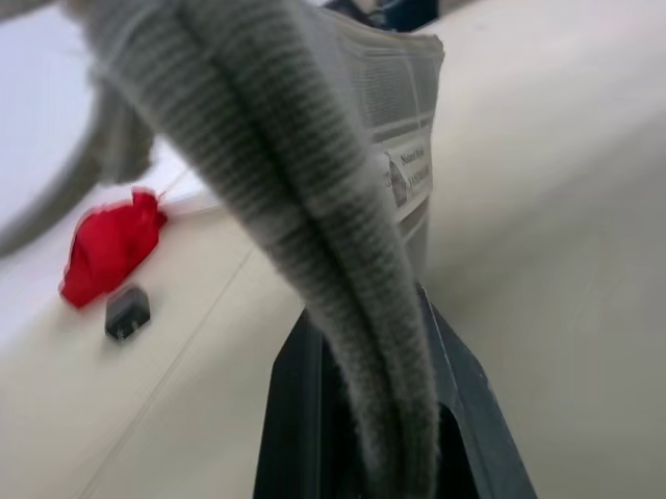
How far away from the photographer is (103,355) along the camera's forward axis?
370 mm

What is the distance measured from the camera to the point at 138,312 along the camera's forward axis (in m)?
0.359

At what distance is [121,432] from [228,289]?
0.414ft

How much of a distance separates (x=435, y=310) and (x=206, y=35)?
6.0 centimetres

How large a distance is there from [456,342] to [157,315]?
0.356m

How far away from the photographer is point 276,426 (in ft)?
0.199

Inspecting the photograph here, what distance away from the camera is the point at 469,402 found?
0.202 ft

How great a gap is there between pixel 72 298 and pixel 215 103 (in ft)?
1.603

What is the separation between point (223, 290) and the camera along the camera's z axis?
343 mm

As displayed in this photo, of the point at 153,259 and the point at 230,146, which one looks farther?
the point at 153,259

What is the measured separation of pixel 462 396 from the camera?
0.062 m

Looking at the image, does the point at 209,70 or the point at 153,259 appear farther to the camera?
the point at 153,259

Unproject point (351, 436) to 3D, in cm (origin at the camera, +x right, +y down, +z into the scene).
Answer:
(0.3, 2.8, 6.3)

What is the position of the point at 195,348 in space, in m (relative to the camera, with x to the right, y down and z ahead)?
(-0.101, 0.072, 0.300)

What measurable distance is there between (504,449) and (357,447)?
0.021 meters

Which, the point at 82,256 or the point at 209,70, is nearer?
the point at 209,70

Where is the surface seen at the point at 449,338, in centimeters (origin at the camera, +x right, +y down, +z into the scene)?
(2.0, 1.5, 7.1)

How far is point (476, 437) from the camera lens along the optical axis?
5.7 centimetres

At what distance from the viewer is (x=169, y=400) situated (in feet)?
0.888

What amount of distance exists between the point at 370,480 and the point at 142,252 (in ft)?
1.580

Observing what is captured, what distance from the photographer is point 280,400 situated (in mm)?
63
